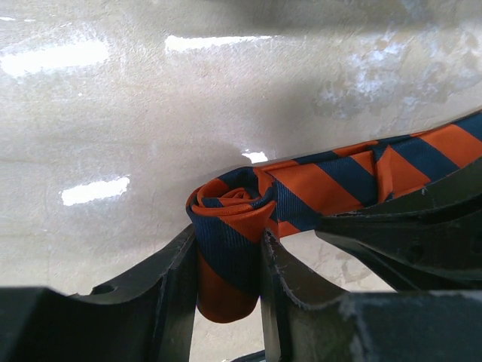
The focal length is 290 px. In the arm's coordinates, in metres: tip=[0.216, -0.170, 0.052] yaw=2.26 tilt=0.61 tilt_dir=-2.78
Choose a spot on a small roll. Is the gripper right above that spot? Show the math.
Small roll: at (233, 207)
Spot straight below the gripper: (229, 232)
Gap right in the picture ≈ -0.003 m
Gap up in the picture ≈ 0.022 m
Picture right, in the arm's axes = (cos(yaw), sin(yaw)) = (cos(2.26), sin(2.26)) = (-0.636, 0.772)
Picture up, in the arm's axes = (-sin(yaw), cos(yaw)) = (-0.772, -0.636)
Move = gap right * picture right + gap up * picture up = -0.003 * (-0.636, 0.772) + 0.022 * (-0.772, -0.636) = (-0.015, -0.016) m
Goal = tip + move = (0.216, -0.170) + (-0.015, -0.016) = (0.201, -0.186) m
Length of the move = sqrt((-0.015)^2 + (-0.016)^2) = 0.022 m
Lined up (within 0.02 m)? 0.022 >= 0.02, so no
